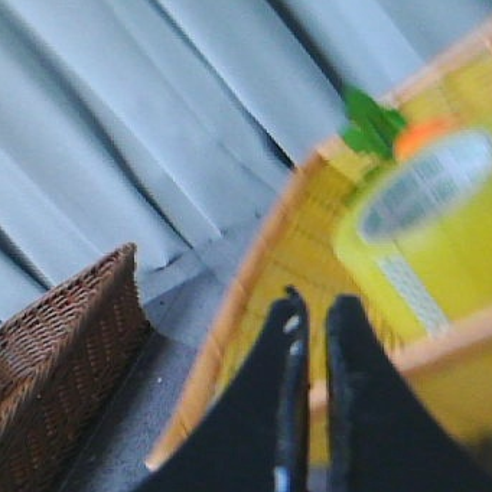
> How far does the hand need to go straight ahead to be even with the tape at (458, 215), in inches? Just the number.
7.1
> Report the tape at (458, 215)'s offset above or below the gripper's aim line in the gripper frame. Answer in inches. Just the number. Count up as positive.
-2.5
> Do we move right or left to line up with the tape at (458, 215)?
right
